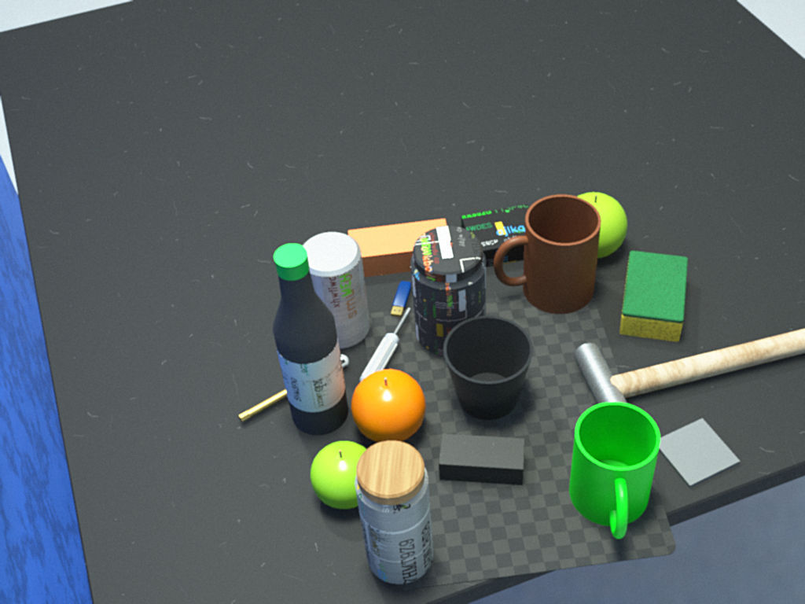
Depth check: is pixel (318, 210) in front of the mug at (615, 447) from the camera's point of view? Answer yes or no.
No

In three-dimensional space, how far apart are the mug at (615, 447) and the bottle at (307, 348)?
31.4 cm

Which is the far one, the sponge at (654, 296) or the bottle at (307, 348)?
The sponge

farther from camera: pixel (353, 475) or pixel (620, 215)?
Pixel (620, 215)

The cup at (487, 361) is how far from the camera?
111.1 cm

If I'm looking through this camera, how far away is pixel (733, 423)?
106.4 cm

